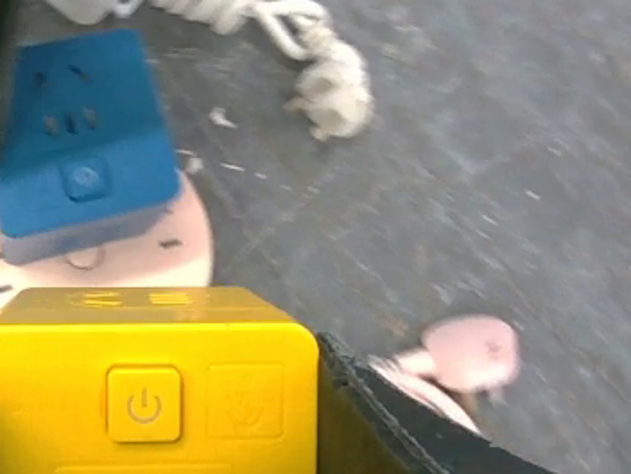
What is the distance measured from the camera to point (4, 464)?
0.12 m

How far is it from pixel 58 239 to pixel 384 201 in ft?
0.55

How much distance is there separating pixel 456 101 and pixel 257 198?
4.39 inches

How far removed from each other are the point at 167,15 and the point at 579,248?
0.22m

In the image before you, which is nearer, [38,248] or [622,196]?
[38,248]

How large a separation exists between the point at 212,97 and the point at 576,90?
185mm

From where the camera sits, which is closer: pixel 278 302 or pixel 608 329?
pixel 278 302

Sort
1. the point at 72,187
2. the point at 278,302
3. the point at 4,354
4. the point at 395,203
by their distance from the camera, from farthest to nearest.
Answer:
1. the point at 395,203
2. the point at 278,302
3. the point at 72,187
4. the point at 4,354

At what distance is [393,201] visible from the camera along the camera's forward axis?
368 mm

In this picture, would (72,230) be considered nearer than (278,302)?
Yes

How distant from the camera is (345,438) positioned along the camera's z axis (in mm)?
114

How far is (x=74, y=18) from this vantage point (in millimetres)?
320

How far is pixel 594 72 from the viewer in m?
0.42

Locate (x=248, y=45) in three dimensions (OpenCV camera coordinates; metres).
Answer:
(-0.031, -0.086, 0.355)

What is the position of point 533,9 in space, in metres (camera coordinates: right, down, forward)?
(0.104, -0.112, 0.415)

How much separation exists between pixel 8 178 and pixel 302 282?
155 mm

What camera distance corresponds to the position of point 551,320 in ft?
1.27

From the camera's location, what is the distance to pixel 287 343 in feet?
0.42

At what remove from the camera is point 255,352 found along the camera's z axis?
0.413ft

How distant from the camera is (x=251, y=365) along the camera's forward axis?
0.413ft

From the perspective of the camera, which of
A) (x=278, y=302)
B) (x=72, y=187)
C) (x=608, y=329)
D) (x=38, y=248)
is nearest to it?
(x=72, y=187)

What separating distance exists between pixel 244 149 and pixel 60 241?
4.73 inches

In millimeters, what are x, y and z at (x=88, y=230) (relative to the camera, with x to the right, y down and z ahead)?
(-73, -2, 241)
